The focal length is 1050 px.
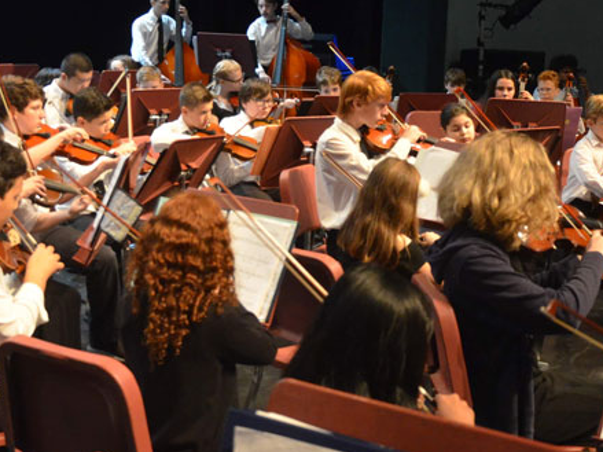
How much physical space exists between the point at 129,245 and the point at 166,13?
635 centimetres

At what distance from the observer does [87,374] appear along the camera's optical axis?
6.93 feet

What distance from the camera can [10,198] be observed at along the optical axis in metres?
2.78

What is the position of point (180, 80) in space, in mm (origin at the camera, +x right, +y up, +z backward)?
(-1081, 1303, -9300)

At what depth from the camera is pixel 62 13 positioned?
11960 millimetres

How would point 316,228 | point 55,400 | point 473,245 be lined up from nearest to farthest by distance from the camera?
1. point 55,400
2. point 473,245
3. point 316,228

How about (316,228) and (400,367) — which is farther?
(316,228)

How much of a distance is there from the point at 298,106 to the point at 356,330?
5598 millimetres

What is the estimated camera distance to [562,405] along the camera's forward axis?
406cm

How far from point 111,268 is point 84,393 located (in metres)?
2.02

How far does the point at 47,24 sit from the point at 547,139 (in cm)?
779

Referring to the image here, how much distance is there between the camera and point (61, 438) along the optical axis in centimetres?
227

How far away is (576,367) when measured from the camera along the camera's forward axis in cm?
464

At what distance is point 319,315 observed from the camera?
2.36 metres

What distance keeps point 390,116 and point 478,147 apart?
12.1 ft

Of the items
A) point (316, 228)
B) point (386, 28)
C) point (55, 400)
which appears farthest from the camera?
point (386, 28)

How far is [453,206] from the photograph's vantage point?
279 cm

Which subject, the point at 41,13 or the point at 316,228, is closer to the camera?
the point at 316,228

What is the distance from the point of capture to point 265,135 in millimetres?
5268

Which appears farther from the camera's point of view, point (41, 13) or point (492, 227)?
point (41, 13)

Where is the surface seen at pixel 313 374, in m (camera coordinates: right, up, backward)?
(0.02, -0.32, -2.28)

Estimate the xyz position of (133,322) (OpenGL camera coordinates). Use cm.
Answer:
(-39, -22, -241)

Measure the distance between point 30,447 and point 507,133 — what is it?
146 centimetres
